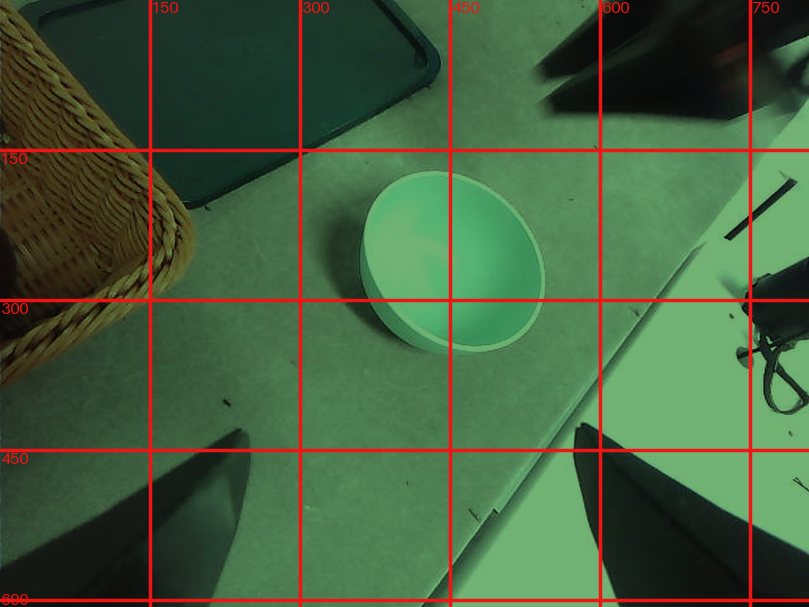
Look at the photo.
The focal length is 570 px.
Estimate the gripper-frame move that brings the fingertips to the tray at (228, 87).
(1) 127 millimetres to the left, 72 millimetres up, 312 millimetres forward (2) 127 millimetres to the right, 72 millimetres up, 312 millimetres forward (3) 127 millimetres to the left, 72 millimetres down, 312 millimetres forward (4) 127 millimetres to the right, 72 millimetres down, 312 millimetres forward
1
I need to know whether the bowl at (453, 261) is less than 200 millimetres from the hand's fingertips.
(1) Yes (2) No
2
